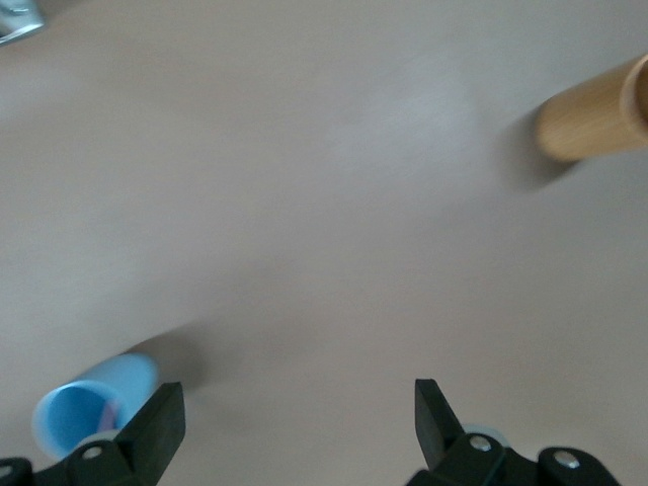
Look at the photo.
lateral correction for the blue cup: left
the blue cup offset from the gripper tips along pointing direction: 19.3cm
